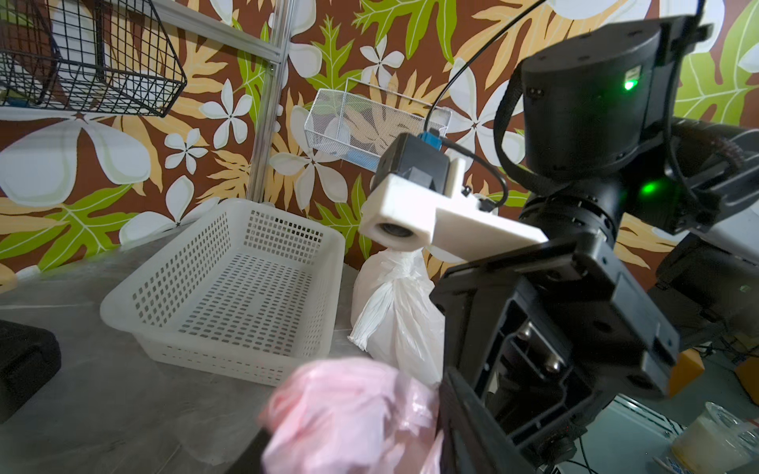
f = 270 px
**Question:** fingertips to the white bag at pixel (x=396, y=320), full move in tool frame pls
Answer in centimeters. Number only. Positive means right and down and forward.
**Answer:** (3, 24, 28)

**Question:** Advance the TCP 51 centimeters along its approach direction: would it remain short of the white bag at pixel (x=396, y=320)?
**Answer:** Nope

